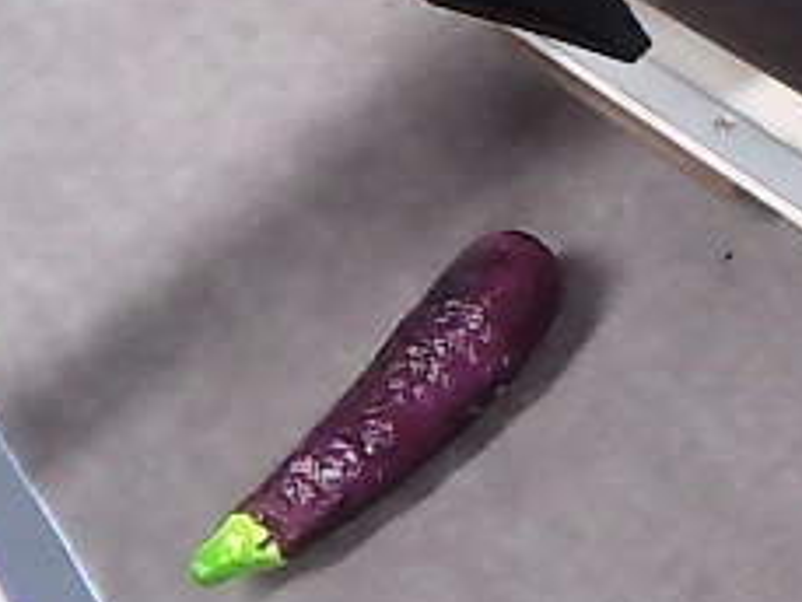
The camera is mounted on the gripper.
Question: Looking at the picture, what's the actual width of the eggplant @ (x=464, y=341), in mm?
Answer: about 37 mm

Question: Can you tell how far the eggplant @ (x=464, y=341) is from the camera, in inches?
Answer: about 21.9 in

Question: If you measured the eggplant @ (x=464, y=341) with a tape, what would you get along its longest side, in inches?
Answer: about 5.9 in

